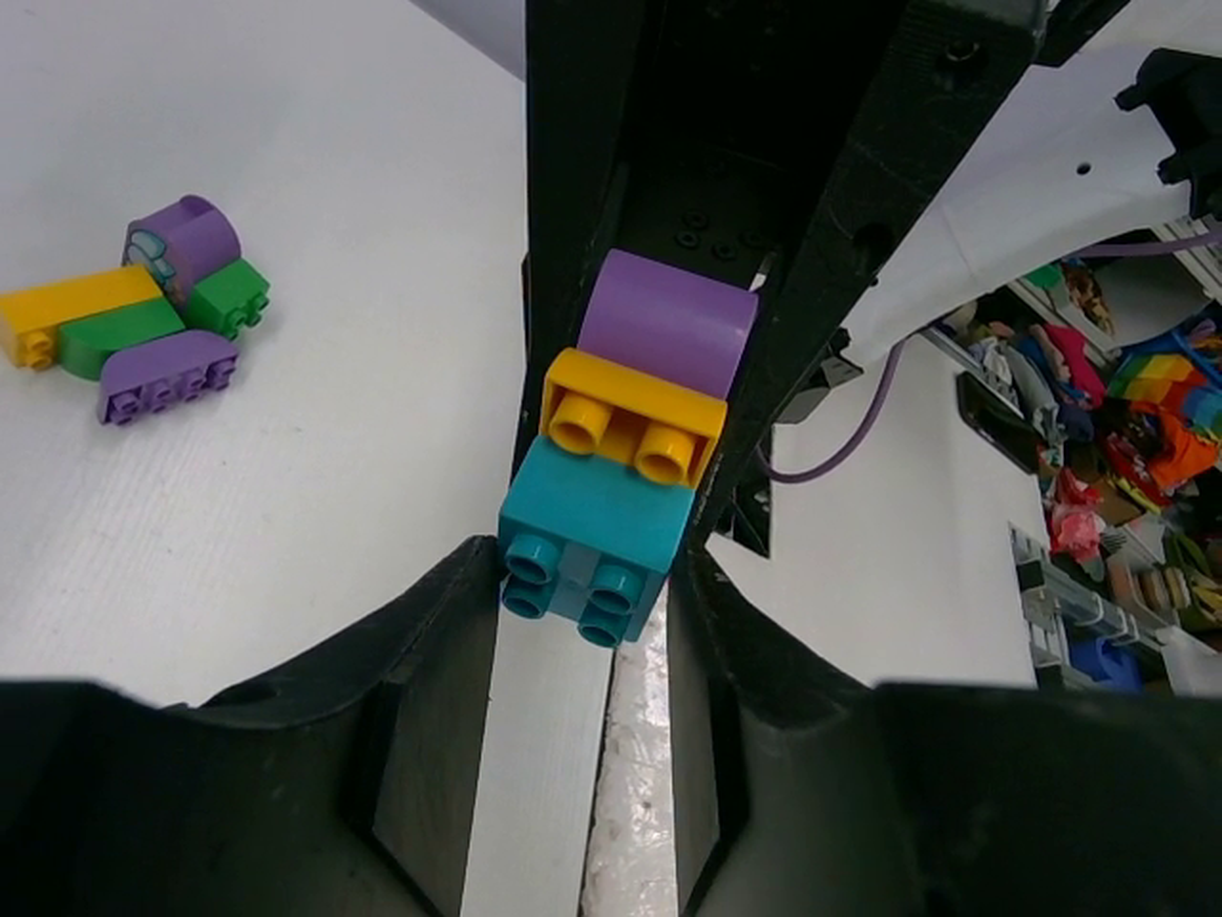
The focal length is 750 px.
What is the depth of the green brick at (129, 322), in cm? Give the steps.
Physical size ≈ 5.3 cm
Endpoints: (62, 363), (167, 300)
Size in pixels = √((167 − 62)² + (363 − 300)²) = 122 px
Depth = focal length × physical size / size in pixels = 750 × 5.3 / 122 = 32.6 cm
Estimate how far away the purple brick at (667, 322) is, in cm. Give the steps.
Physical size ≈ 3.0 cm
Endpoints: (593, 298), (743, 348)
Size in pixels = √((743 − 593)² + (348 − 298)²) = 158 px
Depth = focal length × physical size / size in pixels = 750 × 3.0 / 158 = 14.2 cm
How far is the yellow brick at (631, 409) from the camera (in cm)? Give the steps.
Physical size ≈ 1.7 cm
Endpoints: (614, 459), (644, 373)
Size in pixels = √((644 − 614)² + (459 − 373)²) = 91 px
Depth = focal length × physical size / size in pixels = 750 × 1.7 / 91 = 14.0 cm
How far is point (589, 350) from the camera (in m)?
0.143
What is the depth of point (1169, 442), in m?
2.646
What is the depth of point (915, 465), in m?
0.776
